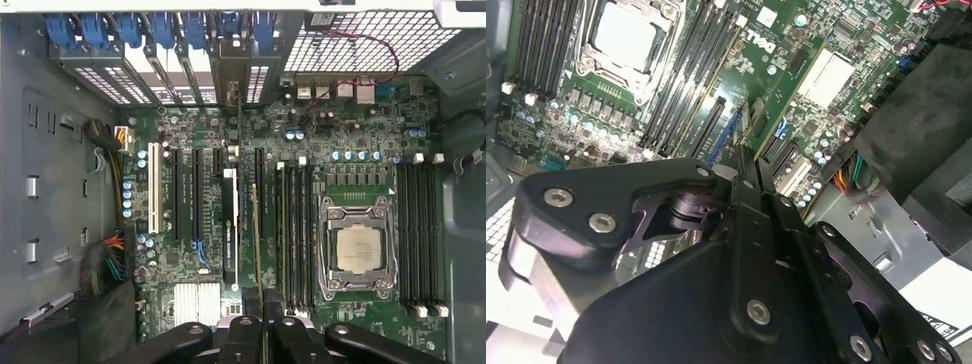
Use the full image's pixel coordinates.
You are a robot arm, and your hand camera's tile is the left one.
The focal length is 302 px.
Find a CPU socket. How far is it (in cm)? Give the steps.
Pixel: (357, 249)
Endpoints: (357, 206), (357, 290)
Size in the image = 290 - 206 = 84 px
Physical size ~ 8.3 cm
Distance = focal length * physical size / size in the image = 302 * 8.3 / 84 = 29.8 cm
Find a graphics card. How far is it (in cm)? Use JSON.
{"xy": [230, 228], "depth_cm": 22.9}
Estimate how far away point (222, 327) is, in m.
0.110
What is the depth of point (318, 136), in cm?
30.3
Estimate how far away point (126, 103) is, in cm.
28.6
